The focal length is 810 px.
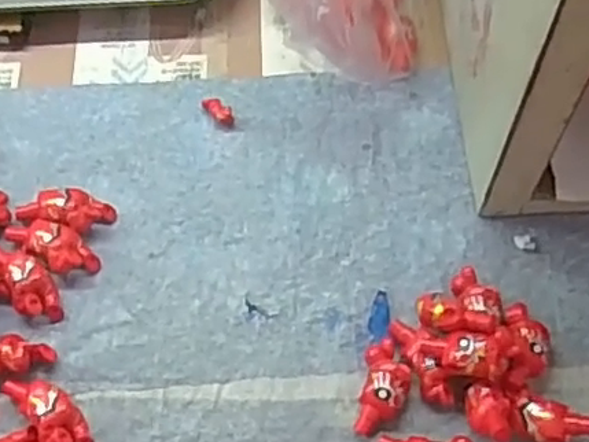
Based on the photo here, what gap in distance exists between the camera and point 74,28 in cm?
42.0

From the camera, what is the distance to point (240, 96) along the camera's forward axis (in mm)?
397

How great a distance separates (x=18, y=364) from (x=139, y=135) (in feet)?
0.409

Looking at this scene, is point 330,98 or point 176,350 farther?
point 330,98

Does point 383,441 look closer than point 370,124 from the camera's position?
Yes

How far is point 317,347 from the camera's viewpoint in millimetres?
337

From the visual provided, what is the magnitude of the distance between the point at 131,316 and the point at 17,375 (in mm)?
52

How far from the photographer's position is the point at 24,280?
0.336m

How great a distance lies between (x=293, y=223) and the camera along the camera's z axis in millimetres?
364

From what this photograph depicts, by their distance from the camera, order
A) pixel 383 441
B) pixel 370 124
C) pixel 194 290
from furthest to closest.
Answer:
pixel 370 124
pixel 194 290
pixel 383 441

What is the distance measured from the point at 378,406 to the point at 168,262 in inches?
4.36

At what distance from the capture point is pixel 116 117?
39.1cm

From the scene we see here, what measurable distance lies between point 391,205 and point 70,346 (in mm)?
154

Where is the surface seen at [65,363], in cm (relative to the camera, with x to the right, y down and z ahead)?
(-9.6, 5.9, 33.5)

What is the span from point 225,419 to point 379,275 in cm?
9.0

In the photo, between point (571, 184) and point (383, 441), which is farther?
point (571, 184)

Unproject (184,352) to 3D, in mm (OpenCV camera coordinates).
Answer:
(-46, 55, 336)

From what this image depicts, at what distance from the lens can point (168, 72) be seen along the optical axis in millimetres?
406

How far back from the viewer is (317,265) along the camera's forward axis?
1.162 ft

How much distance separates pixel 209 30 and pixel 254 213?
0.112 m

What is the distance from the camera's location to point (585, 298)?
0.348m

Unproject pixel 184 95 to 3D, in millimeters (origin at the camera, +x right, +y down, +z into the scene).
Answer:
(-54, -62, 397)

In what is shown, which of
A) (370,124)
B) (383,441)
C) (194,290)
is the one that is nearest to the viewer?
(383,441)
